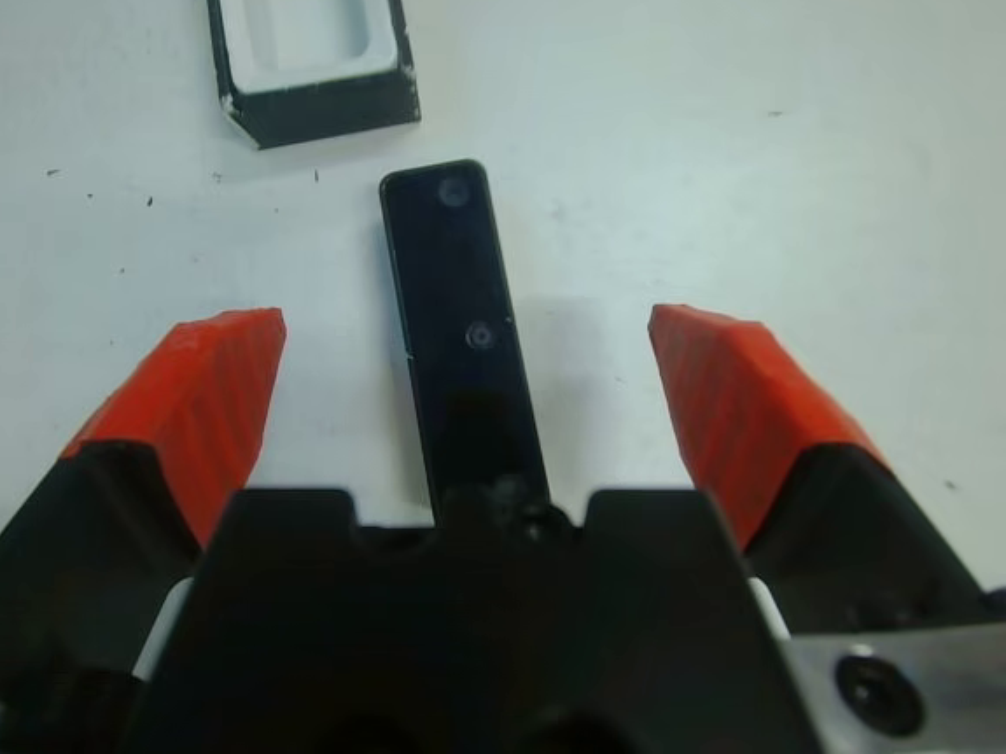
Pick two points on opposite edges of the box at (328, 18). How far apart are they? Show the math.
Physical span ≈ 4.8 cm
Edge pixels: (210, 35), (401, 8)
Span in pixels = √((401 - 210)² + (35 - 8)²) = 193 px
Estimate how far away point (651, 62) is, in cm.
14.8
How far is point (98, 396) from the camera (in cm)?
14.0
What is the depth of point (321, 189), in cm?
14.7
